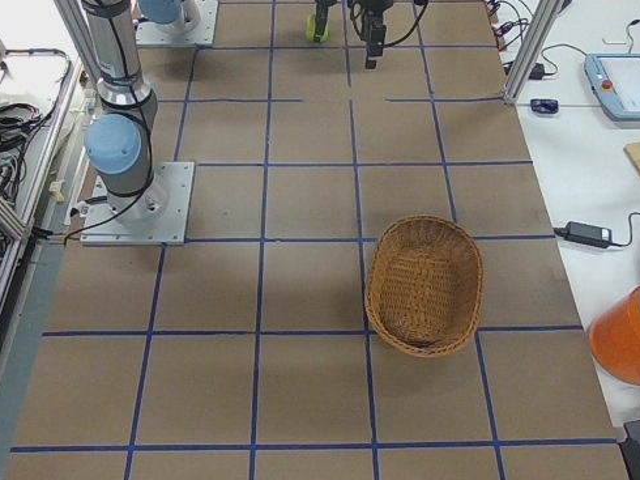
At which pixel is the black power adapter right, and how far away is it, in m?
(576, 232), 1.256 m
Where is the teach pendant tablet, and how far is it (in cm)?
(627, 86), 152.5 cm
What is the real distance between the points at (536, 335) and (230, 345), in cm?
66.9
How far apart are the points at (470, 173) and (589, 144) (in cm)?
45.2
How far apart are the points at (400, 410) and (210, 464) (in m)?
0.389
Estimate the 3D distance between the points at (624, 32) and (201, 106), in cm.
149.9
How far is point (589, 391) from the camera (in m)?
0.993
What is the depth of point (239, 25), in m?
1.610
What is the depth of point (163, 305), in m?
1.096
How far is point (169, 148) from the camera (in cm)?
133.4
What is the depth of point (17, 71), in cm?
245.4
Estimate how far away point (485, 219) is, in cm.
121.0
